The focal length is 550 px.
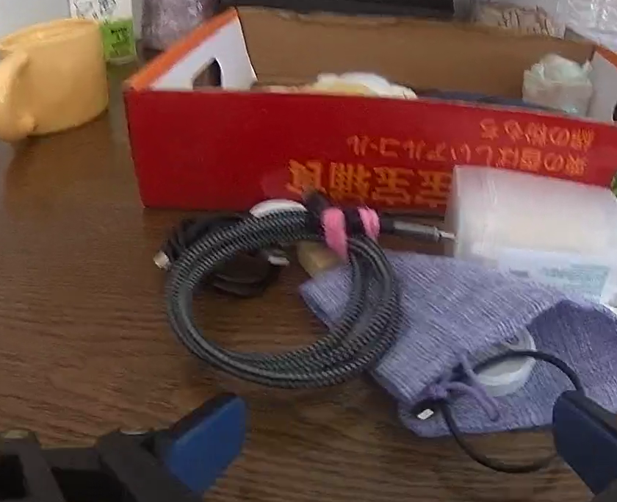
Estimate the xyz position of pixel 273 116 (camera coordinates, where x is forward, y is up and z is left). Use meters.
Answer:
(0.262, 0.065, 0.018)

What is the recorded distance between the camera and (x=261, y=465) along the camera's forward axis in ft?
0.561

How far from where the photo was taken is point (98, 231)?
28.9 cm

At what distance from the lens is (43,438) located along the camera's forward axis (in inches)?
6.96

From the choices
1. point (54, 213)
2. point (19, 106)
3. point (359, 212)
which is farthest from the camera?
point (19, 106)

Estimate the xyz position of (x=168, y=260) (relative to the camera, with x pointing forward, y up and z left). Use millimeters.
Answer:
(243, -4, 64)

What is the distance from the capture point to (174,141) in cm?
27.7

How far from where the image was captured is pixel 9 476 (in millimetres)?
83

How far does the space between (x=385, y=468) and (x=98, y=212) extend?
22.4 cm

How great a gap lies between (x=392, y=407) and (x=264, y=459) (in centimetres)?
5.0

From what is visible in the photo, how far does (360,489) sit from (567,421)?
7.2 centimetres

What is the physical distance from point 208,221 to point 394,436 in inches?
5.12

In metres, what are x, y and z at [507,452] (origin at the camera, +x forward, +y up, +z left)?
(0.170, -0.069, -0.067)

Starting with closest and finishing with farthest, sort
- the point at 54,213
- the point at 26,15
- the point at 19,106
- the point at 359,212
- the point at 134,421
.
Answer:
the point at 134,421 → the point at 359,212 → the point at 54,213 → the point at 19,106 → the point at 26,15

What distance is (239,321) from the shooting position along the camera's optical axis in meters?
0.228

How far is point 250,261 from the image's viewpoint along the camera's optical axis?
0.250 metres

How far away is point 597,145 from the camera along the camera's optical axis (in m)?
0.246

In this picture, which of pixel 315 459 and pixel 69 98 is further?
pixel 69 98

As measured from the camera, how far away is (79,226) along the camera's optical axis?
0.966 ft

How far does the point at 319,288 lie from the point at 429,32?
0.308 m

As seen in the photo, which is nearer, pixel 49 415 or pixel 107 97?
pixel 49 415

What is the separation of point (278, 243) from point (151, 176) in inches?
3.74

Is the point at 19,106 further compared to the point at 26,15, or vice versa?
the point at 26,15
